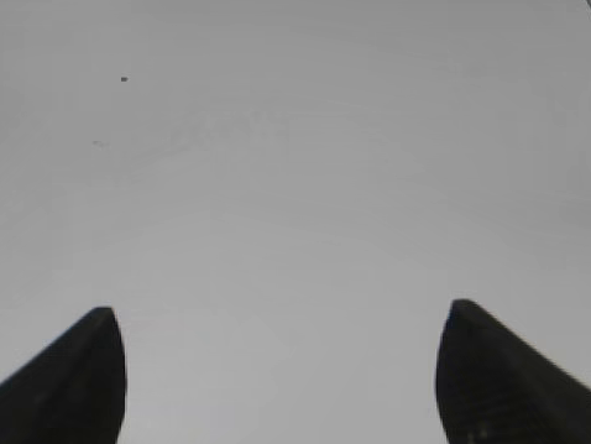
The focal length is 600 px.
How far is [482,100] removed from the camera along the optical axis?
458mm

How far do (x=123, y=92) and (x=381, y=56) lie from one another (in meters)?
0.204

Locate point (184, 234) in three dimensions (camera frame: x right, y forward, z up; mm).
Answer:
(-70, 385, -8)

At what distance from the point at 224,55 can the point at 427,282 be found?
0.251m

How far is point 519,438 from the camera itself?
3.48 inches

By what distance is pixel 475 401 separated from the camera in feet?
0.340

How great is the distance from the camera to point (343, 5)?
528 mm

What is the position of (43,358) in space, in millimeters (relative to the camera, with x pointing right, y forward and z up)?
(-39, 95, -21)

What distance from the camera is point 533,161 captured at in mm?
422

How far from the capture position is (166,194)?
40.4cm

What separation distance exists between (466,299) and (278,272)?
0.112 m

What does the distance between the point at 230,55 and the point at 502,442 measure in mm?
438

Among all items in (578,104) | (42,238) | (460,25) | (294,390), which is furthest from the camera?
(460,25)

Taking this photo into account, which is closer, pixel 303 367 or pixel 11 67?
pixel 303 367

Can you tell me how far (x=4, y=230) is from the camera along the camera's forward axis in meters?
0.385

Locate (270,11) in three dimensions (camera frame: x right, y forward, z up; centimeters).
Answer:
(-2.2, 52.3, 18.0)

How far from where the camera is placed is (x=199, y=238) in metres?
0.383

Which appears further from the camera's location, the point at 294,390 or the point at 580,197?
the point at 580,197

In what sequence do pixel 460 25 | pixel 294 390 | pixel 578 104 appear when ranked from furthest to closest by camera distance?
1. pixel 460 25
2. pixel 578 104
3. pixel 294 390

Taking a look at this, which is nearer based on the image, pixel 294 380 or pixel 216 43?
pixel 294 380

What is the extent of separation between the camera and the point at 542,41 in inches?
19.70

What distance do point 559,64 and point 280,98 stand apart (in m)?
0.222

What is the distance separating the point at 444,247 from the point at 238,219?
0.132 m
